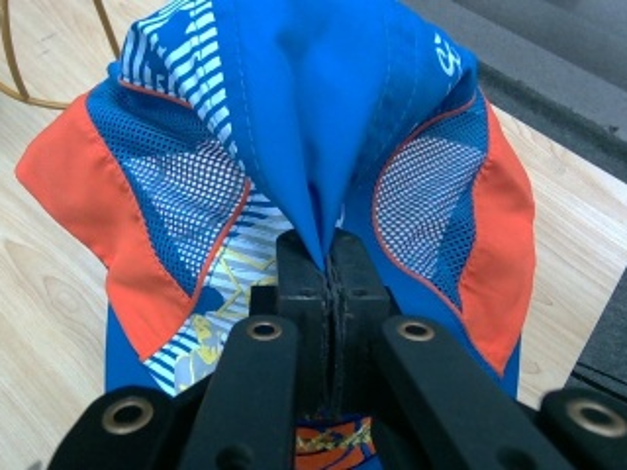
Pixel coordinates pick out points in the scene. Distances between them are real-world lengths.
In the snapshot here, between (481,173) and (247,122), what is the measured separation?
76 millimetres

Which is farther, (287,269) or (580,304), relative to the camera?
(580,304)

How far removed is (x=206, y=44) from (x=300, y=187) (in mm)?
43

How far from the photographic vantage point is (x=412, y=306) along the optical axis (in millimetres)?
124

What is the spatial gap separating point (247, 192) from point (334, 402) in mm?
63

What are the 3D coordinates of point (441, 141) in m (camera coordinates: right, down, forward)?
(0.038, -0.028, 0.131)

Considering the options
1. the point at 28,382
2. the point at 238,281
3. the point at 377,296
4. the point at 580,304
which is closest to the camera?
the point at 377,296

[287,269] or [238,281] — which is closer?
[287,269]

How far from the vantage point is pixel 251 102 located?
0.10m

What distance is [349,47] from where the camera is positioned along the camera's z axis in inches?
4.19

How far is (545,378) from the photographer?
1.211 ft

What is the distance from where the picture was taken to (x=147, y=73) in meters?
0.11

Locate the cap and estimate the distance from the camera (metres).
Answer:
[306, 147], 0.100 metres

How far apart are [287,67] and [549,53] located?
1.69m

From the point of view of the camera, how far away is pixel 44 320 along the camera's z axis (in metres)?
0.34

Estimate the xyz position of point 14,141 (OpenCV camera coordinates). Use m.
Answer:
(-0.309, -0.097, 0.415)

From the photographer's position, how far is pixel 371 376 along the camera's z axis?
0.08 metres

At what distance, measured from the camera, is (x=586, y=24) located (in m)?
1.57
